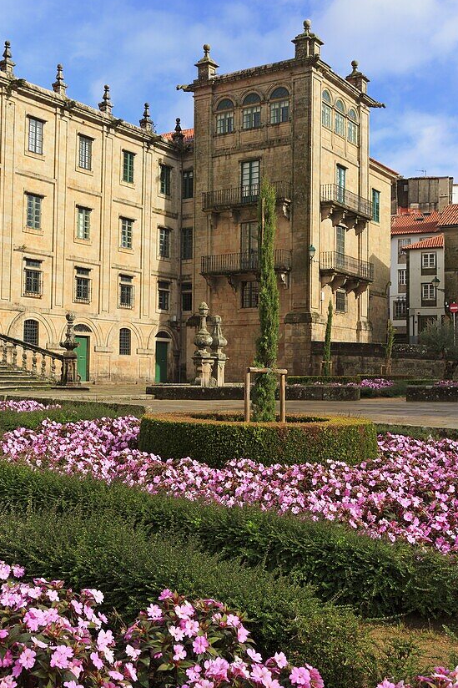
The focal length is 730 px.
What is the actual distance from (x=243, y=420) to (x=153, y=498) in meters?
4.44

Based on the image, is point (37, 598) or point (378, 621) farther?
point (378, 621)

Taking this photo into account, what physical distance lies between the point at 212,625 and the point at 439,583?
1.69 metres

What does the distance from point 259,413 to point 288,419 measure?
650 mm

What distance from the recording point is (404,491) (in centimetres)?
702

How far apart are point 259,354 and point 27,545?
6306mm

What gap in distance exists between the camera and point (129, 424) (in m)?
11.5

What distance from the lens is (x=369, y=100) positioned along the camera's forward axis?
146 feet

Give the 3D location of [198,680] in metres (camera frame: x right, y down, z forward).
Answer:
(-0.13, 1.44, 3.11)

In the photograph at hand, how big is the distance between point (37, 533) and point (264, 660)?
1767mm

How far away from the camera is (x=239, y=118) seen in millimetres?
41294

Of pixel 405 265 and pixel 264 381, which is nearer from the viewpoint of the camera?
pixel 264 381

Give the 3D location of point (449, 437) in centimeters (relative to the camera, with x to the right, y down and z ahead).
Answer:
(310, 131, 1035)

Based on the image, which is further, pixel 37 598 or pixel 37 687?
pixel 37 598

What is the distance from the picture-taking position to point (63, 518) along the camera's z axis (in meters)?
5.27

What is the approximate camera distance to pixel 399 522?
6296 millimetres

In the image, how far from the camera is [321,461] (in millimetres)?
8349

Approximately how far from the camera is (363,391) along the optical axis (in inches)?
974

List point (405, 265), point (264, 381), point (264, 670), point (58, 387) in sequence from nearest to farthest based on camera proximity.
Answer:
point (264, 670)
point (264, 381)
point (58, 387)
point (405, 265)

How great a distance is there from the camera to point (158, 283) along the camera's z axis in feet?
142

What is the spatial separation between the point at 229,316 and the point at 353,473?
110ft

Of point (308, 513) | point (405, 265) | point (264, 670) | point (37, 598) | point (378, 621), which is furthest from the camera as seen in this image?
point (405, 265)

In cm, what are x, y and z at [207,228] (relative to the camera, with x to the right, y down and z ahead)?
(-127, -675, 4245)
